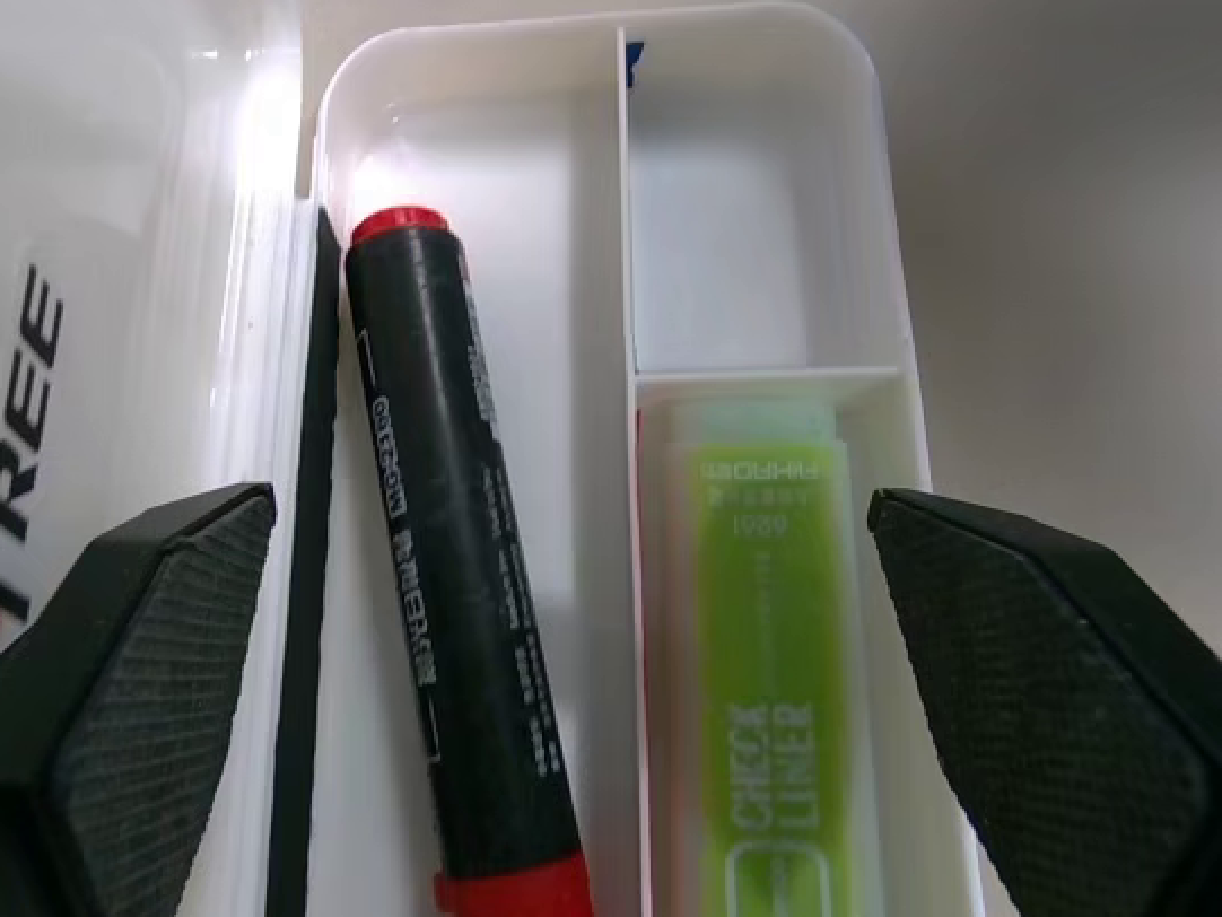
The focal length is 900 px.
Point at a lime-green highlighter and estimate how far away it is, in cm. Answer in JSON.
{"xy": [775, 832], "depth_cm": 10.8}
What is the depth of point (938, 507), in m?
0.090
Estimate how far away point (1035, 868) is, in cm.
7.1
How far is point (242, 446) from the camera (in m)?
0.124
